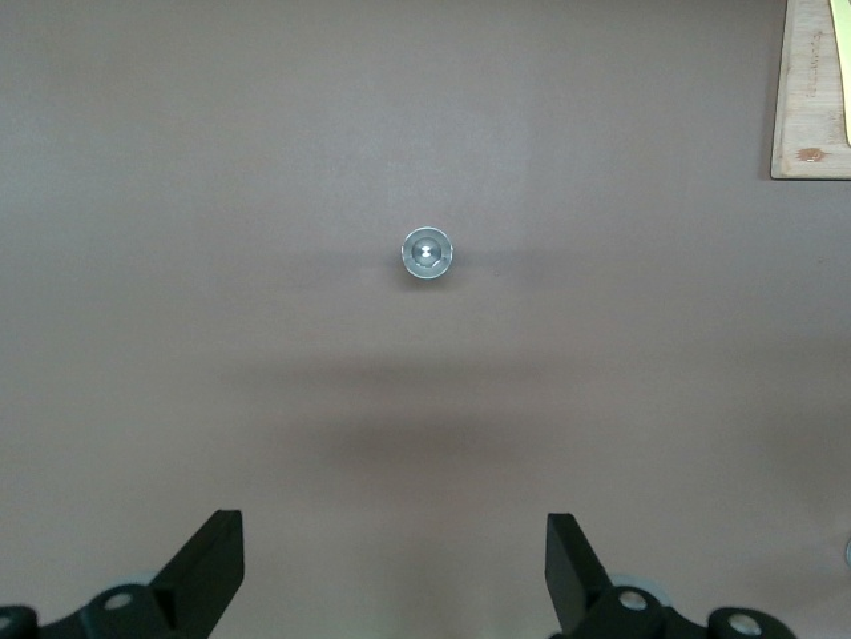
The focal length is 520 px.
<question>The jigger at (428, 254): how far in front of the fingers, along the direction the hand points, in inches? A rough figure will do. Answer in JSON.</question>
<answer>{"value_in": 17}</answer>
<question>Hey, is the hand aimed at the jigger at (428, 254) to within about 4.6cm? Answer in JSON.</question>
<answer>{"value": false}</answer>
